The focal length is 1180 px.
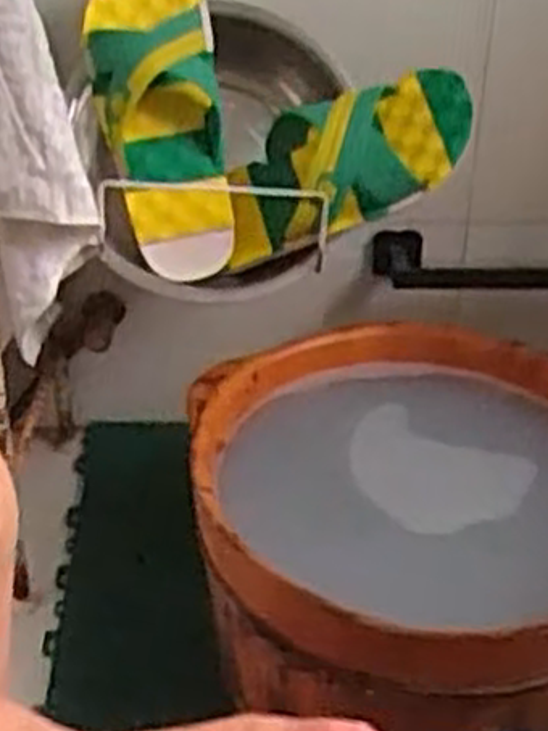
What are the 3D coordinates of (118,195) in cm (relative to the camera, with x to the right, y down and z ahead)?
(-12.7, -13.9, 96.0)

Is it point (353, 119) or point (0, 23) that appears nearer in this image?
point (0, 23)

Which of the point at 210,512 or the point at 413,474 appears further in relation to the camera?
the point at 413,474

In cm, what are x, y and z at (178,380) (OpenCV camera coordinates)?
(-10.0, 1.6, 124.1)

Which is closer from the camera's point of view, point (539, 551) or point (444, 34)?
point (539, 551)

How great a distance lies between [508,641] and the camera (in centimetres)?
77.8

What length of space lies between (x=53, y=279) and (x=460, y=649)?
41.5 centimetres

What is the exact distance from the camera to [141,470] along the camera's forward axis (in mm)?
1253

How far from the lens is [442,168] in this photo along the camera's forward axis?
0.944 m

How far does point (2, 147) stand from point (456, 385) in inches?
17.11

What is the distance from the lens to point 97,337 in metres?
1.167

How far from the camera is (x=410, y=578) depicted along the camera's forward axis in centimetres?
96.2

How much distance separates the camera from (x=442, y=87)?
0.936 m

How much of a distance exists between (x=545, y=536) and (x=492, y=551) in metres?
0.043

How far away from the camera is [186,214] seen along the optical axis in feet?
3.191

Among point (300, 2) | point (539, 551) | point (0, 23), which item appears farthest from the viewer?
point (300, 2)

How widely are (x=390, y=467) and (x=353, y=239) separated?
0.298m

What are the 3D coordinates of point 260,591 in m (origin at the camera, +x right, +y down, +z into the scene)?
(-0.009, 0.159, 0.835)

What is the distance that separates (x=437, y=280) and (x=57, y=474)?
451 mm

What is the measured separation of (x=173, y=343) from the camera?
1.221 m

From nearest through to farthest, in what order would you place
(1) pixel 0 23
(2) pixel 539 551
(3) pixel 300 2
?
(1) pixel 0 23
(2) pixel 539 551
(3) pixel 300 2

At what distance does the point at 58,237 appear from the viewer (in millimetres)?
891

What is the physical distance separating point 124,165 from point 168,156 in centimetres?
3.7
